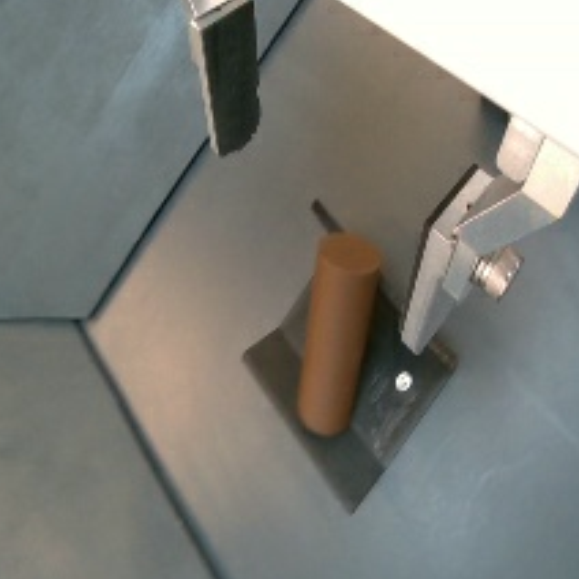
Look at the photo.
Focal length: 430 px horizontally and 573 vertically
Operator: ok so the surface at (225, 208) and the surface at (252, 88), which one is further away from the camera in this shot
Robot: the surface at (225, 208)
Operator: ok so the surface at (419, 438) and the surface at (83, 468), which one is further away from the camera in this shot
Robot: the surface at (83, 468)
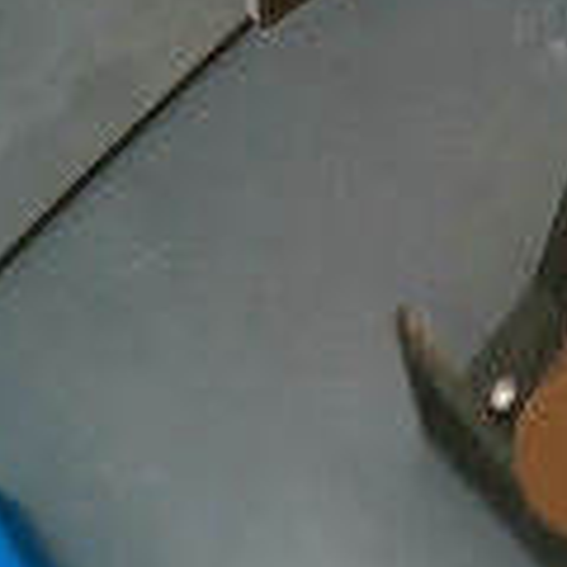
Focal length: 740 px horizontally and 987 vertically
Operator: ok so the surface at (555, 446) and the surface at (342, 333), which one is further away from the camera in this shot
Robot: the surface at (342, 333)
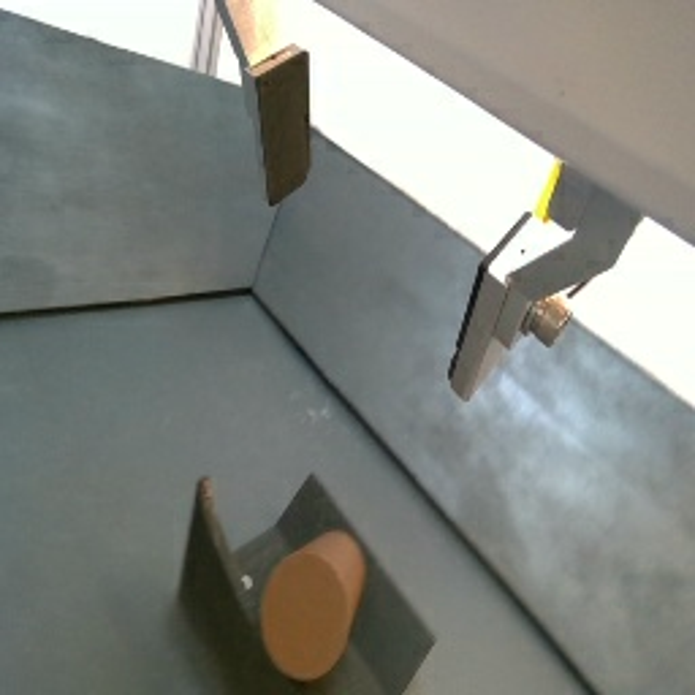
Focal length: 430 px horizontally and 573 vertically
Operator: ok so the surface at (365, 620) and the surface at (536, 511), which one is further away from the camera in this shot
Robot: the surface at (536, 511)
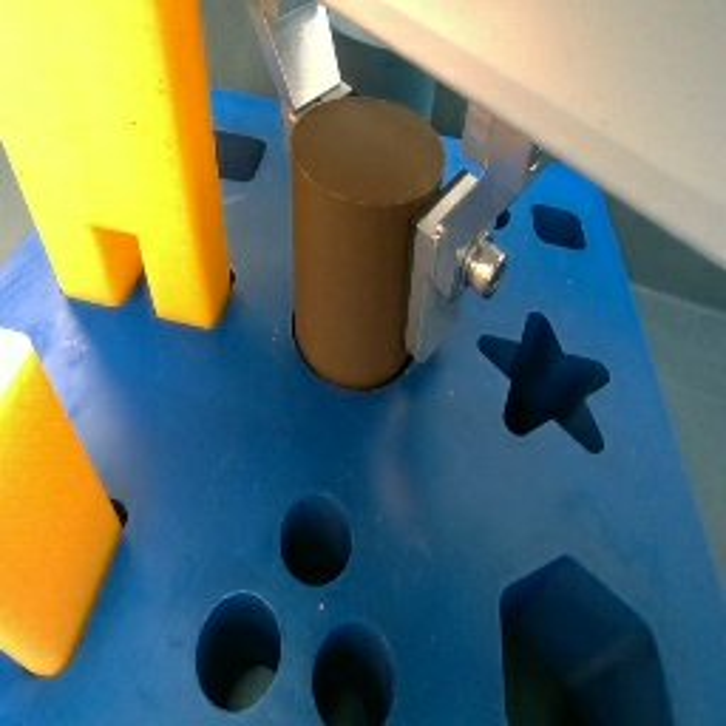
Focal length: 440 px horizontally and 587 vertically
Operator: ok so the surface at (423, 523) and the surface at (106, 656), which one is further away from the camera in this shot
Robot: the surface at (423, 523)
